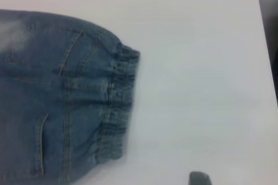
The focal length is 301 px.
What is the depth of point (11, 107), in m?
0.517
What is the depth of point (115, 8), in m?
0.657
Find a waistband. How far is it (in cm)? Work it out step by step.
Location: (116, 105)
Endpoints: (107, 103), (130, 107)
Size in the image = sqrt((130 - 107)**2 + (107 - 103)**2) = 23 px
Physical size ~ 4.2 cm
Depth = focal length * physical size / size in the image = 301 * 4.2 / 23 = 55.0 cm
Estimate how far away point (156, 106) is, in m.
0.537
